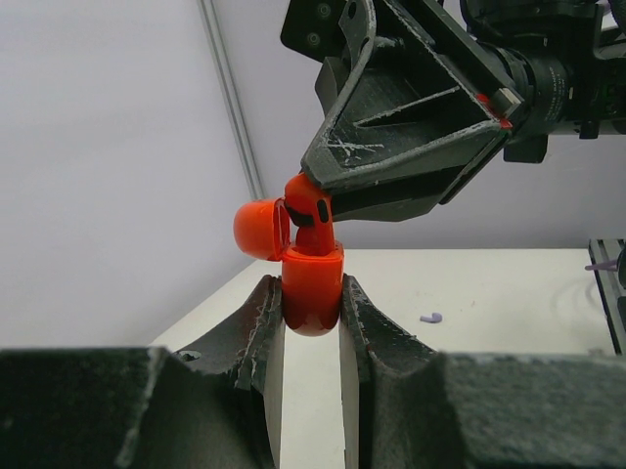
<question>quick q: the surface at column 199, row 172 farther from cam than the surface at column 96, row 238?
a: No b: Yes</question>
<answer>b</answer>
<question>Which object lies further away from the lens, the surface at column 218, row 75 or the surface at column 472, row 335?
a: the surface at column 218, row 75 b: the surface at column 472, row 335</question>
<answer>a</answer>
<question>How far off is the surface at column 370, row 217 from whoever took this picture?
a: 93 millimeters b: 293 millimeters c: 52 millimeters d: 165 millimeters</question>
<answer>d</answer>
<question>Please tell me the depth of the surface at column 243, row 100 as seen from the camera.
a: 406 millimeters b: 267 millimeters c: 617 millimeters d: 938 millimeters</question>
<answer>d</answer>
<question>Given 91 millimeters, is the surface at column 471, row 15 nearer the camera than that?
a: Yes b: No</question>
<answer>b</answer>
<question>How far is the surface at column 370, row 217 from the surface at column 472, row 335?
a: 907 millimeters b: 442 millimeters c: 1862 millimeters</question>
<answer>b</answer>
